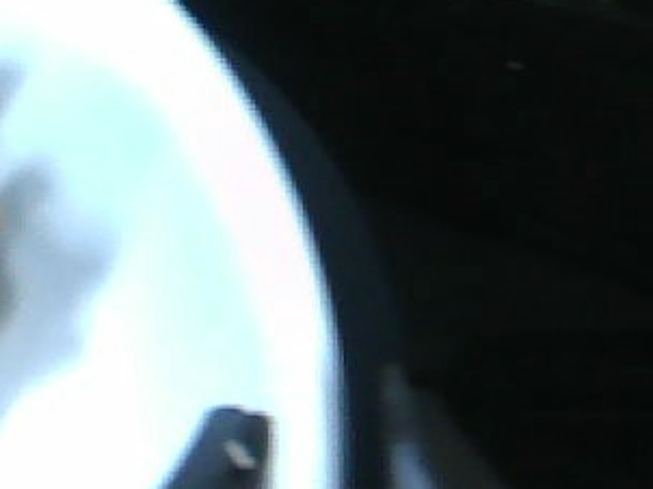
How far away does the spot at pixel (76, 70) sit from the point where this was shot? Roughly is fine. roughly 14 centimeters
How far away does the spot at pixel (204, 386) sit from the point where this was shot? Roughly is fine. roughly 14 centimeters
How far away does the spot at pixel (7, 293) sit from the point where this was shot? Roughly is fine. roughly 15 centimeters
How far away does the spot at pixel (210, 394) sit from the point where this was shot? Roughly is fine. roughly 14 centimeters
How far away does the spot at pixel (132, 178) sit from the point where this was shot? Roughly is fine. roughly 14 centimeters
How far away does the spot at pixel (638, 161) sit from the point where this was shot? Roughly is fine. roughly 15 centimeters
